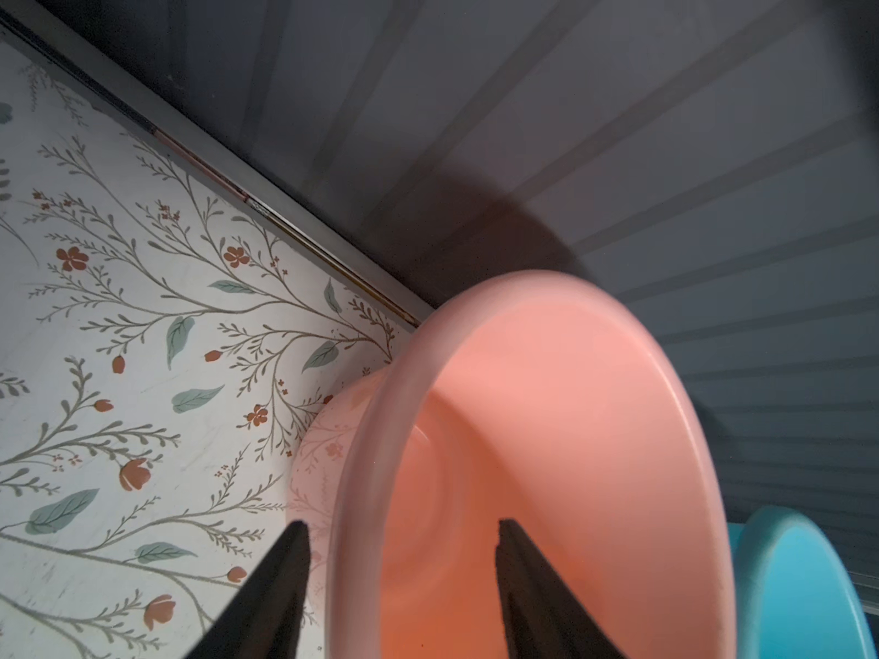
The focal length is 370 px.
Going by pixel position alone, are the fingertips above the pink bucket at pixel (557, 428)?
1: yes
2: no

2

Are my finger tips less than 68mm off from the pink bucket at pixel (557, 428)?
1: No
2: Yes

1

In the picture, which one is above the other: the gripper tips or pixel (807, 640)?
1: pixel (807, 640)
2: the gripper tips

2

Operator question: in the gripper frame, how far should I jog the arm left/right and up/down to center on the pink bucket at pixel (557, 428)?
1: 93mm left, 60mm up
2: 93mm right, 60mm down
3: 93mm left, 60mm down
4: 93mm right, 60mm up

2

